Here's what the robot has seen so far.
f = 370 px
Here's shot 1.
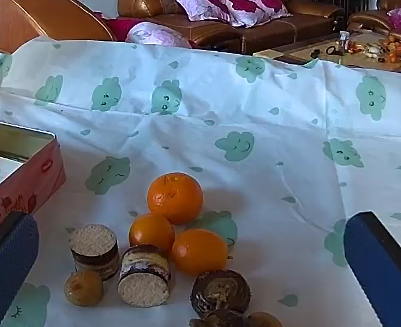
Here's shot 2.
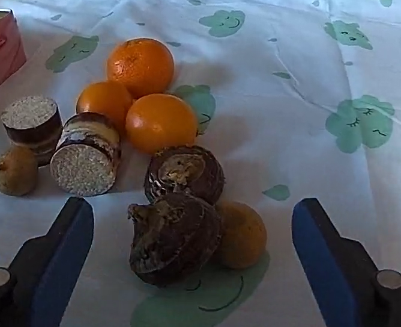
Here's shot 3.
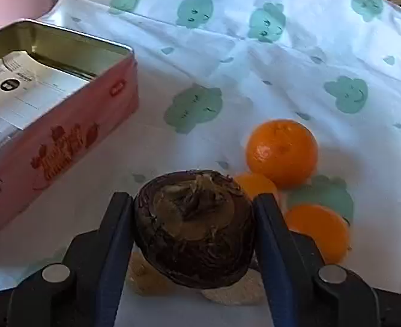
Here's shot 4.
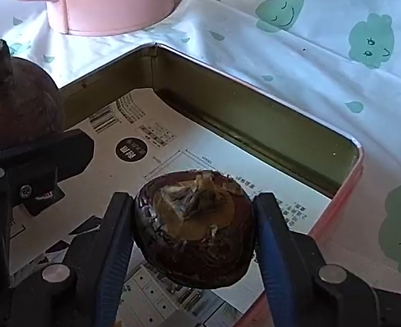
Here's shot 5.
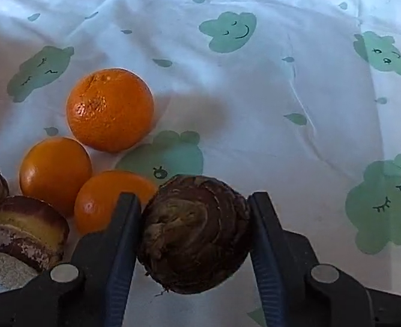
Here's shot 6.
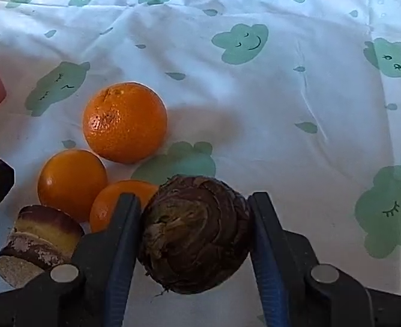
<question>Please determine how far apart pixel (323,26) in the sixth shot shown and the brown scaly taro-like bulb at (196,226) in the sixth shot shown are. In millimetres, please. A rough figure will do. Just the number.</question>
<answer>262</answer>
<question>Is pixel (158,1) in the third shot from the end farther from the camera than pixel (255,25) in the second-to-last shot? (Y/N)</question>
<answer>Y</answer>
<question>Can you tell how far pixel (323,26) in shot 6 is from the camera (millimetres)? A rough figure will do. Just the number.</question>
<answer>298</answer>
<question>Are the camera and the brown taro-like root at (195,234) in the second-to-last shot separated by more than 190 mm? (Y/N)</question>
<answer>N</answer>
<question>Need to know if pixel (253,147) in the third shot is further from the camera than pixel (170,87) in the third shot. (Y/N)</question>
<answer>N</answer>
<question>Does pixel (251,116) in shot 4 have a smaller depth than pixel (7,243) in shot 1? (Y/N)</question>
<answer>N</answer>
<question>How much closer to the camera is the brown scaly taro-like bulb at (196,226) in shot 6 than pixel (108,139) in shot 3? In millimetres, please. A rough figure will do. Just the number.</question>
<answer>161</answer>
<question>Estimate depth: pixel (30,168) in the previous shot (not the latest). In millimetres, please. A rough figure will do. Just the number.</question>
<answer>153</answer>
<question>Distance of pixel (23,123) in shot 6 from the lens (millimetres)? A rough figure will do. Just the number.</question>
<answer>228</answer>
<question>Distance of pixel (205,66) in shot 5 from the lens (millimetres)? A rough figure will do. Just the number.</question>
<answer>246</answer>
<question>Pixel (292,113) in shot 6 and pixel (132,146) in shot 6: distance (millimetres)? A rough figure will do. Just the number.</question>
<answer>101</answer>
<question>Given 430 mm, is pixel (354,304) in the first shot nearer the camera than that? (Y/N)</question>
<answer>Y</answer>
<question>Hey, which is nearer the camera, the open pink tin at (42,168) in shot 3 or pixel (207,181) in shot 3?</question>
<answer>pixel (207,181) in shot 3</answer>
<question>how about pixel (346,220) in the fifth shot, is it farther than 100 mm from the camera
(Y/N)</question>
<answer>Y</answer>
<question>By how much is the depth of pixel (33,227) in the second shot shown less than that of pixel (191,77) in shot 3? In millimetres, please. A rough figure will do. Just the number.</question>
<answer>157</answer>
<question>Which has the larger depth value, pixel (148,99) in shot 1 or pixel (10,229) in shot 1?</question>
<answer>pixel (148,99) in shot 1</answer>
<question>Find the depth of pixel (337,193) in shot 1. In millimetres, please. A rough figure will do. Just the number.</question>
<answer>343</answer>
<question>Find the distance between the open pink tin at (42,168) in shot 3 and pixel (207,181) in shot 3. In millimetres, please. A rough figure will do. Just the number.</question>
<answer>145</answer>
